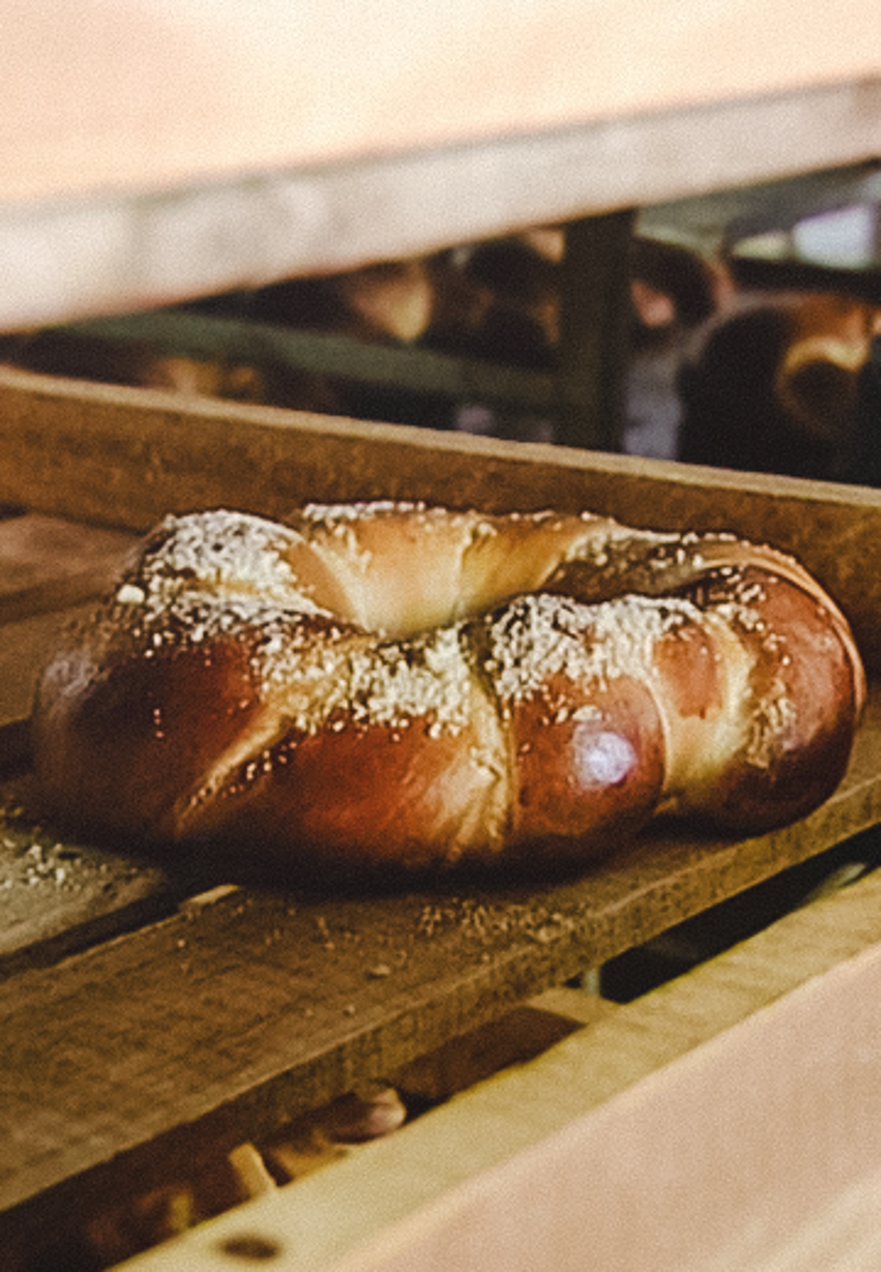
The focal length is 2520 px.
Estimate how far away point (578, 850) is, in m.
0.742
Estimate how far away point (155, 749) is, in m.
0.752
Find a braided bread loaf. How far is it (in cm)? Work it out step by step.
Location: (444, 688)
Edges: (40, 695), (862, 681)
Span in the image = √((862 − 40)² + (695 − 681)²) = 822 px
True span ≈ 25.0 cm
Distance = focal length × true span / span in the image = 2520 × 25.0 / 822 = 76.6 cm
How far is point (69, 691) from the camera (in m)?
0.780
